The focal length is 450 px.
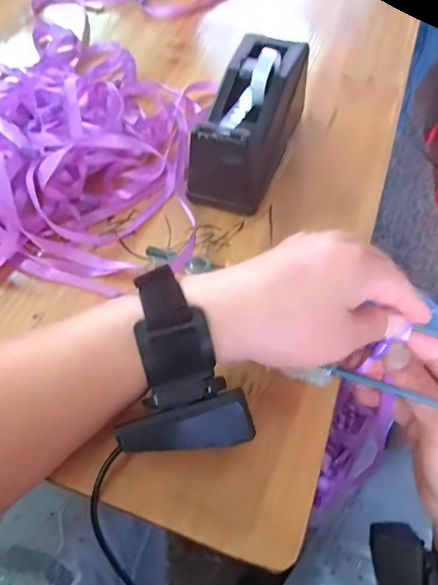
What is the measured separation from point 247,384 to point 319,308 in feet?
0.25

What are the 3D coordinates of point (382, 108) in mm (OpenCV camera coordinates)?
(157, -177, 434)

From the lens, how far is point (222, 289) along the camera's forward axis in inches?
9.11

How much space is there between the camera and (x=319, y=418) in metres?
0.27

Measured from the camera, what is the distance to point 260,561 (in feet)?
0.75

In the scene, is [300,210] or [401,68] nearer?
[300,210]

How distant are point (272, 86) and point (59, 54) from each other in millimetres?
270

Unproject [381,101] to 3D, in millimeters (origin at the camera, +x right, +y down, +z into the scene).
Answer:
(159, -187, 442)

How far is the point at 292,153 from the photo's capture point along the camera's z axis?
40.5 centimetres

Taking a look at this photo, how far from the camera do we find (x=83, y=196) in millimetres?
364

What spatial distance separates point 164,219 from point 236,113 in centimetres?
9.7

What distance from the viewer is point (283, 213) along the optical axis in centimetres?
36.4

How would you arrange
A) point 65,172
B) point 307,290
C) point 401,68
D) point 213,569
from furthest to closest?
point 213,569, point 401,68, point 65,172, point 307,290

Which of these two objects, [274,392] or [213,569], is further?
[213,569]

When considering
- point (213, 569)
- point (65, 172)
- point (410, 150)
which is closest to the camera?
point (65, 172)

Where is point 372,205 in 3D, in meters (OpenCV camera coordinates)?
(0.123, -0.070, 0.363)

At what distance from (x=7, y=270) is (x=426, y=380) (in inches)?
12.12

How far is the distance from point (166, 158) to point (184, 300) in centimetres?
20.7

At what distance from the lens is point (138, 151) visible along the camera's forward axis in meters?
0.39

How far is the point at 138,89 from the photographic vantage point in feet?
1.49

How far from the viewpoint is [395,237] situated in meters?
1.28

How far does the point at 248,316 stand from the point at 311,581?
1.290 feet

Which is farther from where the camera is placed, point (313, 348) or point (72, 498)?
point (72, 498)
